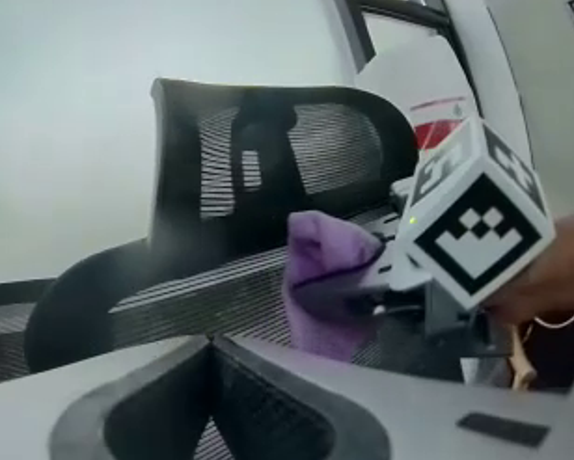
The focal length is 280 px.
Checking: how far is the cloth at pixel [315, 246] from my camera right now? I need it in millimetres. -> around 240 mm
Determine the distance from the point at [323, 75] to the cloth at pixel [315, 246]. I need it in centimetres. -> around 110.3 cm
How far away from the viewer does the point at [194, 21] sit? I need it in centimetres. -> around 83.2 cm
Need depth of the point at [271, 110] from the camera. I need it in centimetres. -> around 30.7 cm
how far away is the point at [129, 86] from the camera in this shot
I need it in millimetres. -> around 746 mm
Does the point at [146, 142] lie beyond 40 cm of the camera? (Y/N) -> Y
